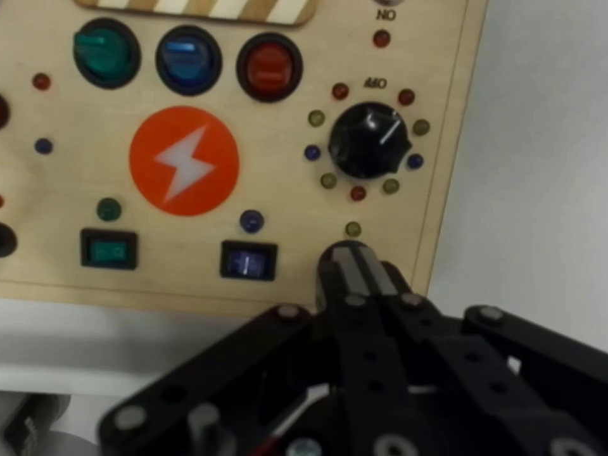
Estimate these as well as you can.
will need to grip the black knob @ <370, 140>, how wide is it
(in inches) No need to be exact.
1 inch.
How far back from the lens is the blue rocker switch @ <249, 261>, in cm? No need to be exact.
17 centimetres.
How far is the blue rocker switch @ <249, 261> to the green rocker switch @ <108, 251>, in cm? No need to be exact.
5 centimetres.
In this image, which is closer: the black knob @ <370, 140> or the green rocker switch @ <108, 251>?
The black knob.
